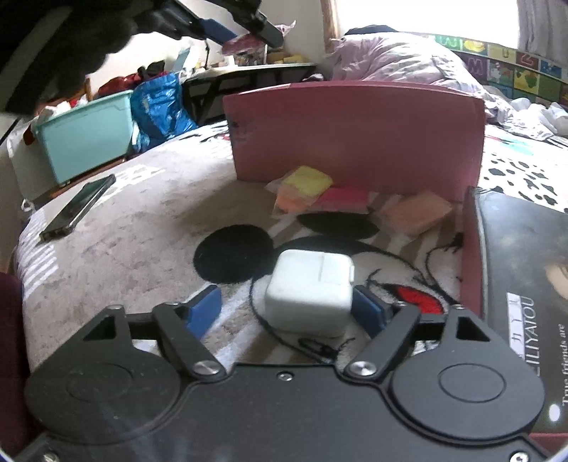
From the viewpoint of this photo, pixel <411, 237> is 0.19 meters away.
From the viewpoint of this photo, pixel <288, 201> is 0.24 meters away.
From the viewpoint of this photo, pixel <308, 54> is 1.64 meters away.
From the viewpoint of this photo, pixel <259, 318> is 0.14 meters away.
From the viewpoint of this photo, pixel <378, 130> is 0.22 meters away.
